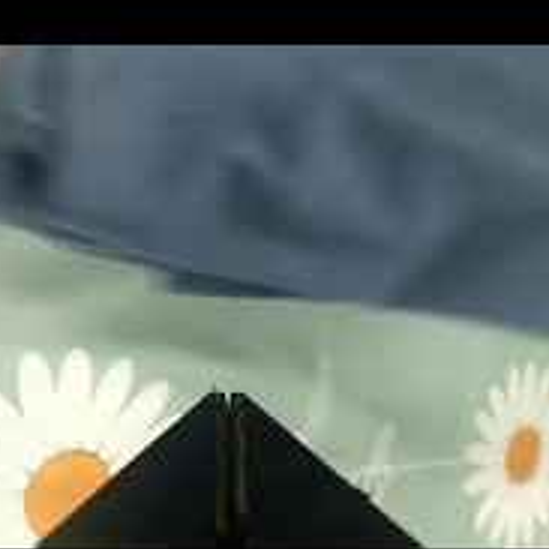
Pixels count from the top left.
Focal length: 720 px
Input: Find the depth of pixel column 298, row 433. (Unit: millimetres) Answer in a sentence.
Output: The depth of pixel column 298, row 433 is 357 millimetres.
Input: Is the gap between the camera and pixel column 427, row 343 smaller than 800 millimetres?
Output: Yes.
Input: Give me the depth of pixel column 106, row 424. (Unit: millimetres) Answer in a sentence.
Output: Pixel column 106, row 424 is at a depth of 295 millimetres.
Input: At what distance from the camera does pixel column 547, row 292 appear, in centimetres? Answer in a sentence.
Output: The range from the camera to pixel column 547, row 292 is 48.1 centimetres.
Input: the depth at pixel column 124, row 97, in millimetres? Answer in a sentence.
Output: In camera coordinates, pixel column 124, row 97 has a depth of 298 millimetres.
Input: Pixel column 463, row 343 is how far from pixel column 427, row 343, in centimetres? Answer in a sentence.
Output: The real-world distance between pixel column 427, row 343 and pixel column 463, row 343 is approximately 3.2 centimetres.
